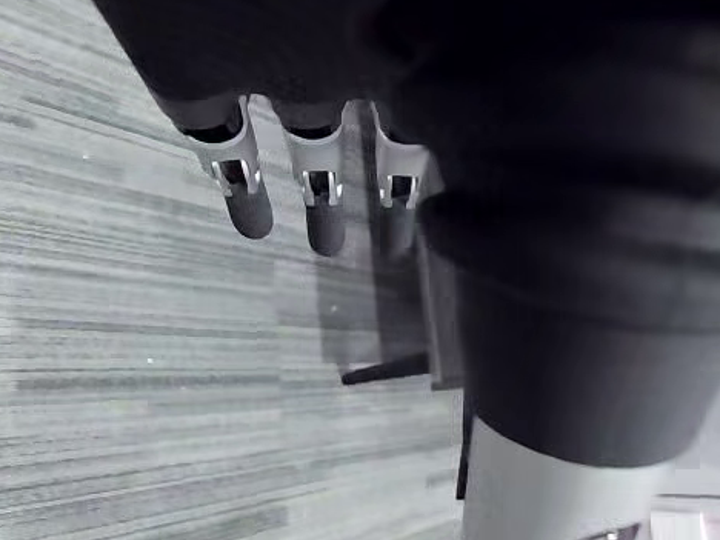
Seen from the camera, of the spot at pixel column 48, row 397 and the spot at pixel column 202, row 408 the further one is the spot at pixel column 202, row 408.
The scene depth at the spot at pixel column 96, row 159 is 67 centimetres.
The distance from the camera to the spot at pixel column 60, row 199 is 63 centimetres.
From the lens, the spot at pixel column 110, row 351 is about 61 centimetres away.
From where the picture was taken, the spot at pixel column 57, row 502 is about 53 centimetres away.
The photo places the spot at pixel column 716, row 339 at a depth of 5 centimetres.
